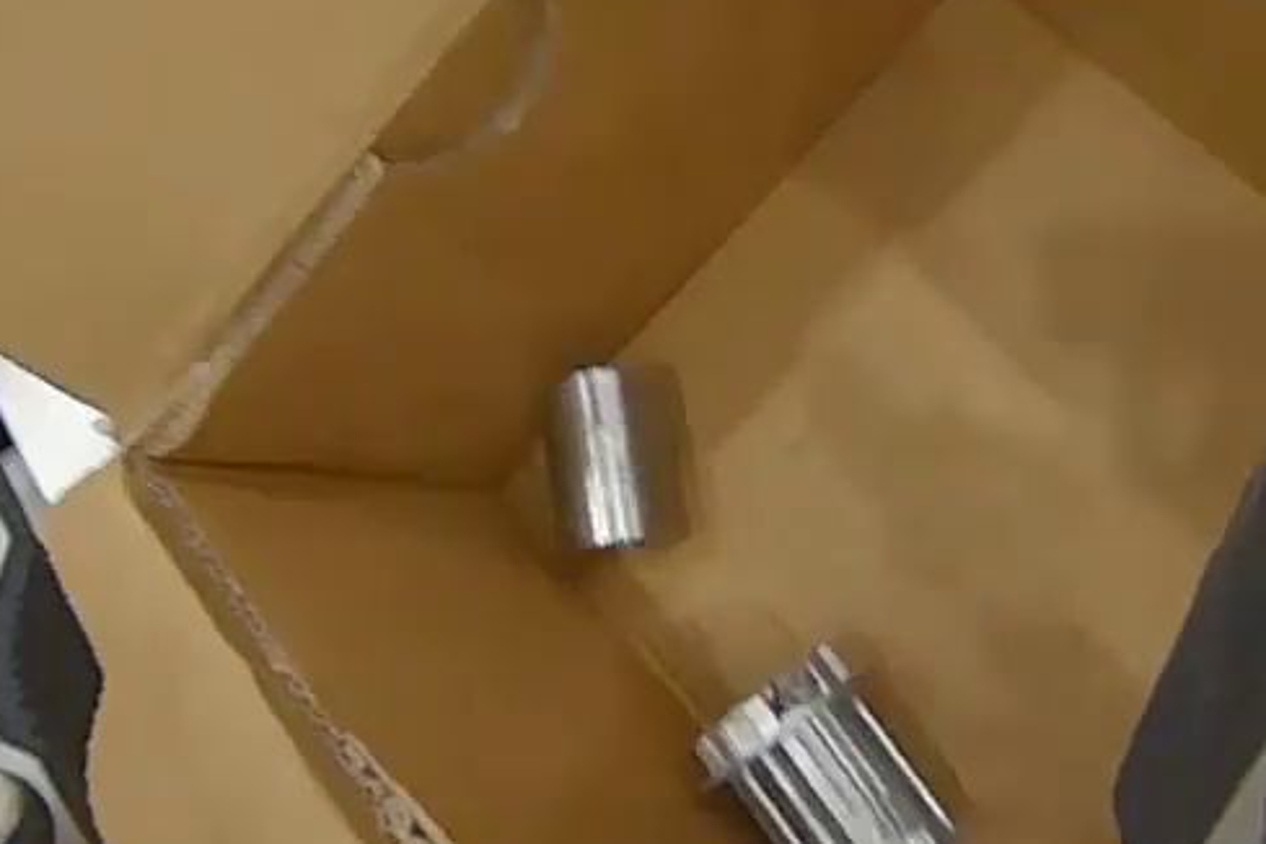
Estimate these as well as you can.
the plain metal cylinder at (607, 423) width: 38 mm
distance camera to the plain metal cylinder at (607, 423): 370 mm
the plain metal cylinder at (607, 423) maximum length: 54 mm
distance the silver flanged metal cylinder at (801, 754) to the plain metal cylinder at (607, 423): 109 mm
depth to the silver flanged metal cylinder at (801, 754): 318 mm
